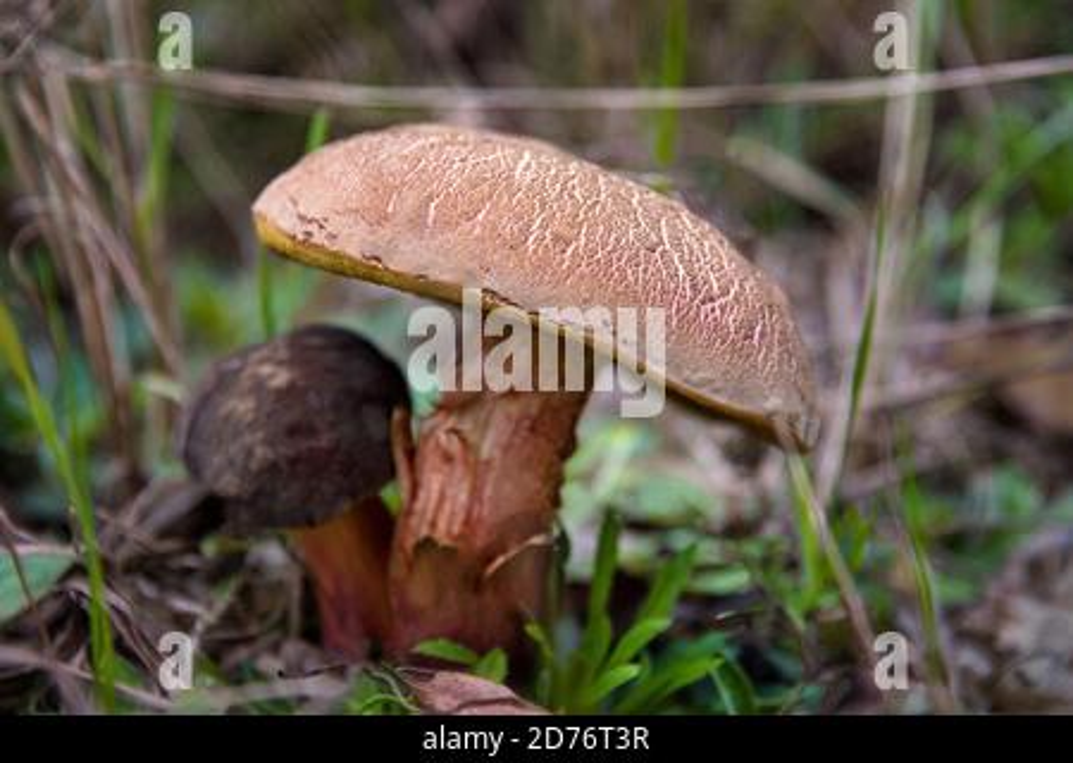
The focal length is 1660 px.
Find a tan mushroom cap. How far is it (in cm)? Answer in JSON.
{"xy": [549, 253], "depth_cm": 18.7}
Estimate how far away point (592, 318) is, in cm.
18.4
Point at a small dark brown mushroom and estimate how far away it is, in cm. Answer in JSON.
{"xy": [308, 463], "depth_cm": 21.7}
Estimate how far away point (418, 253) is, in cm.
18.7
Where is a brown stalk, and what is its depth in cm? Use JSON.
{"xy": [480, 516], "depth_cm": 22.2}
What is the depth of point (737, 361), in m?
0.192
